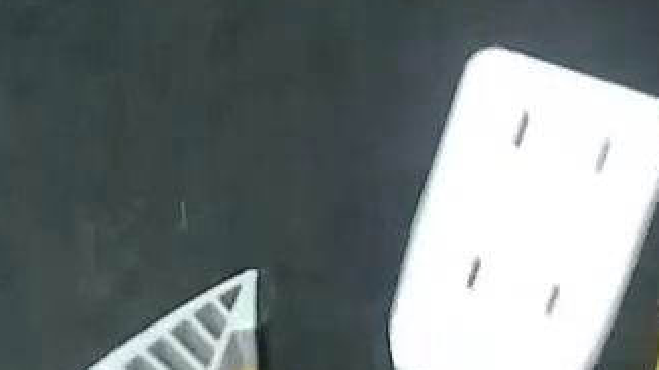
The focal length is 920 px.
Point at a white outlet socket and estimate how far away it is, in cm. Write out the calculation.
Position in the image: (534, 229)
Edges: (415, 223), (623, 289)
Size in the image = √((623 − 415)² + (289 − 223)²) = 218 px
Real size ≈ 3.0 cm
Distance = focal length × real size / size in the image = 920 × 3.0 / 218 = 12.7 cm
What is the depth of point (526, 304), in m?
0.130
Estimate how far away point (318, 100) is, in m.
0.146
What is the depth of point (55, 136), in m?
0.149
